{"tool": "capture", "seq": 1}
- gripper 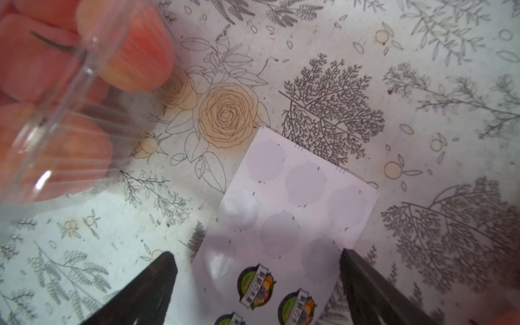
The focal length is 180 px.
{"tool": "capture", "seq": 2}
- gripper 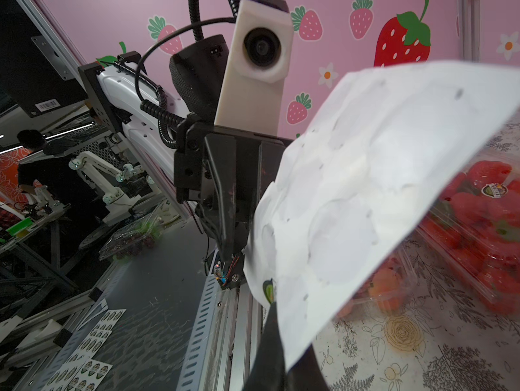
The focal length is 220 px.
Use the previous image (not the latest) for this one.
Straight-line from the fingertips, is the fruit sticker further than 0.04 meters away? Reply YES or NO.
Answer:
NO
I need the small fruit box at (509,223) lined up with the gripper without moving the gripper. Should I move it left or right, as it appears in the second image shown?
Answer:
left
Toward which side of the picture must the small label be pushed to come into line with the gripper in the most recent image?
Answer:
left
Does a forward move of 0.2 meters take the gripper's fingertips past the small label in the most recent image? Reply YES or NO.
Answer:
YES
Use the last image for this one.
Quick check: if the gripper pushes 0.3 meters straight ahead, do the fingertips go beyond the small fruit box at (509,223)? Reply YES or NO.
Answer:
YES
